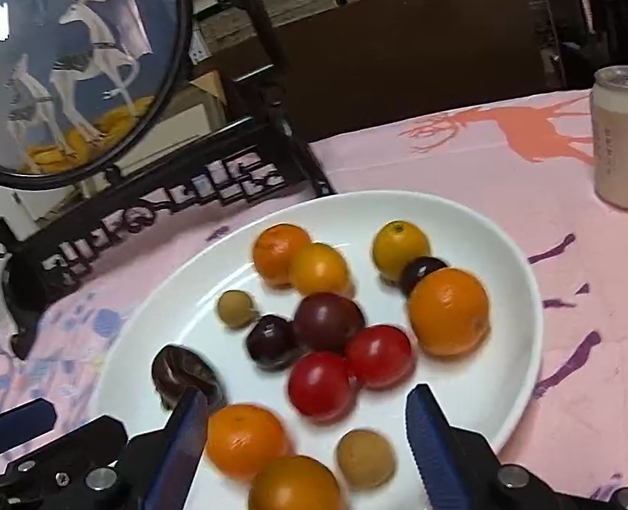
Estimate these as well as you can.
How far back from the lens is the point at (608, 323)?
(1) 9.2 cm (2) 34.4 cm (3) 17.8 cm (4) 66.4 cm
(3)
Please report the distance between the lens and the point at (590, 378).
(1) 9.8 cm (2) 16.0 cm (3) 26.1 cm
(2)
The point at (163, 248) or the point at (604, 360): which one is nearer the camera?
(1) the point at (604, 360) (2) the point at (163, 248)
(1)
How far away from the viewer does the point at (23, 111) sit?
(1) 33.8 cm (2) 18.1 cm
(1)
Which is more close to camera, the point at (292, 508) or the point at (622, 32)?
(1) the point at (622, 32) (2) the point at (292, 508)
(2)
